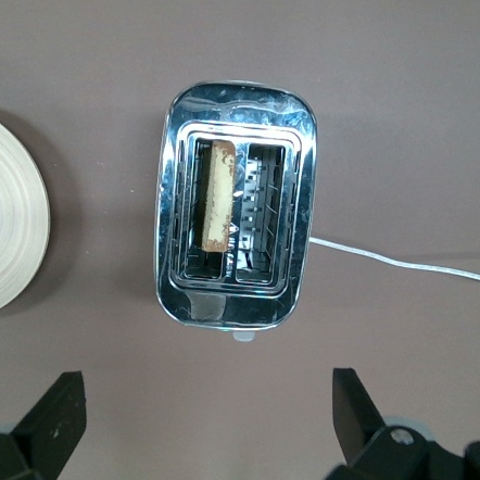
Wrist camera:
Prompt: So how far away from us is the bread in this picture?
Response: approximately 40.1 cm

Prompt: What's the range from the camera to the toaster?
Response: approximately 42.0 cm

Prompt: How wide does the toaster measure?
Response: approximately 15.5 cm

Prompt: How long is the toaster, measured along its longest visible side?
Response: approximately 24.6 cm

